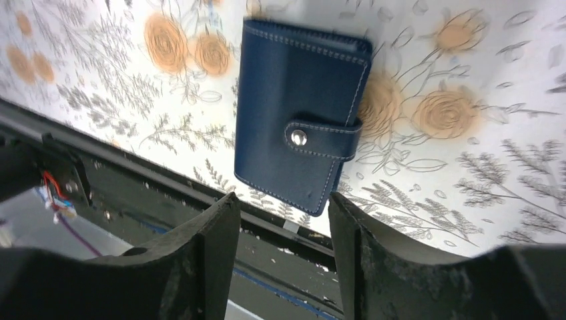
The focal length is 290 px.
The card holder at x=305, y=66, length end to end? A rough figure will do. Spell it out.
Answer:
Eleven centimetres
How far does the card holder at x=305, y=66 lie from the point of view of this shot? A rough figure will do. Spell it out.
Answer:
Fifteen centimetres
